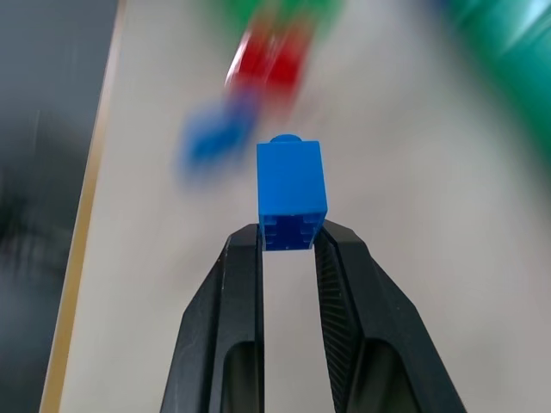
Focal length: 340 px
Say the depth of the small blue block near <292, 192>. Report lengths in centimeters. 8.6 centimeters, roughly.
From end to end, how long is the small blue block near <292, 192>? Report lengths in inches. Estimated 1.3 inches.
